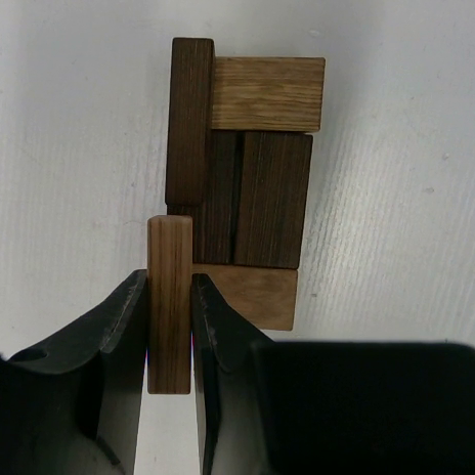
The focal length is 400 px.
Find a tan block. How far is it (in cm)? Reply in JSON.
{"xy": [170, 301], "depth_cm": 13.1}
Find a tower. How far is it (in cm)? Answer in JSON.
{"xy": [257, 178], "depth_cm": 17.3}
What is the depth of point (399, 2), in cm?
18.1
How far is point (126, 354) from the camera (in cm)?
9.3
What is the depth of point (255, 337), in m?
0.085
